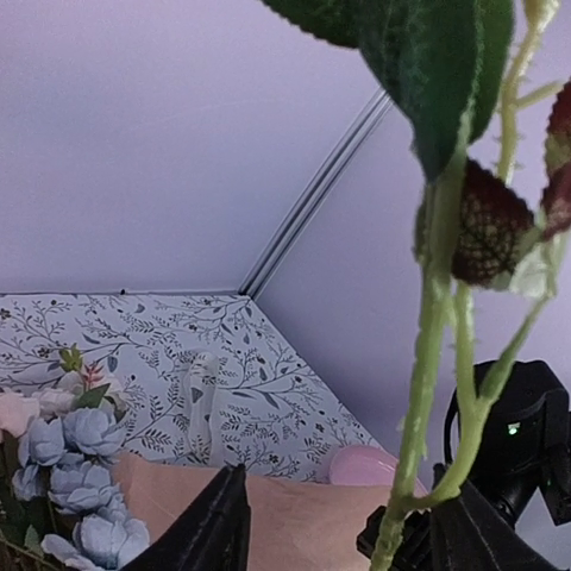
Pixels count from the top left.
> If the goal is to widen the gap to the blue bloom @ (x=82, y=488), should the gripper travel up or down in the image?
Up
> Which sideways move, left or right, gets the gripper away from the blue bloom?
Right
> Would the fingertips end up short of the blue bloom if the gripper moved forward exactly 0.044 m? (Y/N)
Y
